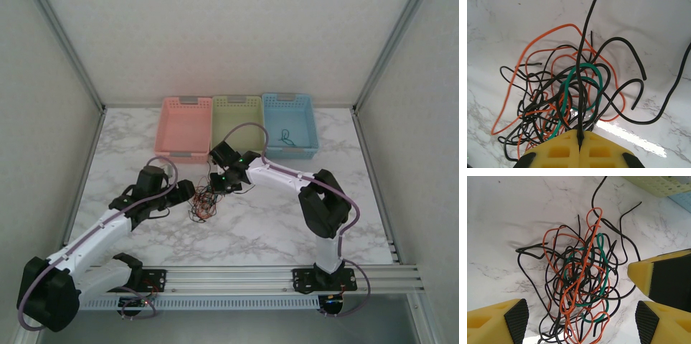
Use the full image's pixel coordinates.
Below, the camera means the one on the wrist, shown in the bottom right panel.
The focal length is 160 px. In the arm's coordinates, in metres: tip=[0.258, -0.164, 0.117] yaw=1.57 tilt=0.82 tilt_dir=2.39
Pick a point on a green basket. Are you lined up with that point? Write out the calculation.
Green basket: pixel (653, 180)
Going straight down, the gripper lands at: (528, 288)
Offset right in the picture ≈ 0.196 m
Offset up in the picture ≈ 0.179 m
Picture right, in the arm's axes = (cos(yaw), sin(yaw)) = (cos(1.57), sin(1.57)) = (0.001, 1.000)
Picture up, in the arm's axes = (-sin(yaw), cos(yaw)) = (-1.000, 0.001)
Move = offset right · picture right + offset up · picture up = 0.196 · (0.001, 1.000) + 0.179 · (-1.000, 0.001) = (-0.179, 0.196) m
Target = tip + move = (0.258, -0.164) + (-0.179, 0.196) = (0.079, 0.032) m
Distance to move = √((-0.179)² + 0.196²) = 0.265 m
Lined up (within 0.02 m)? 0.265 ≥ 0.02, so no
